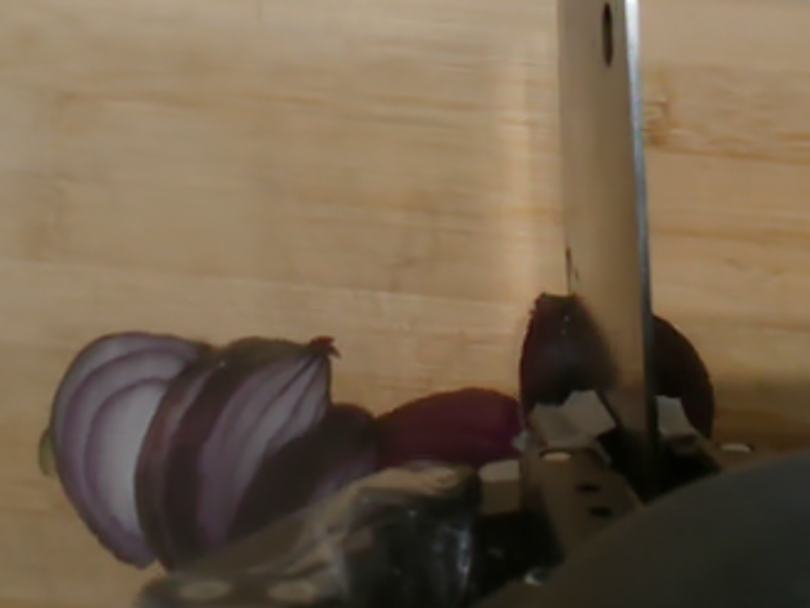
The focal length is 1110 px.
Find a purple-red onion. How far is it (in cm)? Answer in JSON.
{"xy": [119, 371], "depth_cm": 25.5}
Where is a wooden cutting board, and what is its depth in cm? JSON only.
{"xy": [196, 142], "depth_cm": 26.4}
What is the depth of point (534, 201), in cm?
26.3
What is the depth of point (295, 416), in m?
0.240
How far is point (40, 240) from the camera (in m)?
0.264
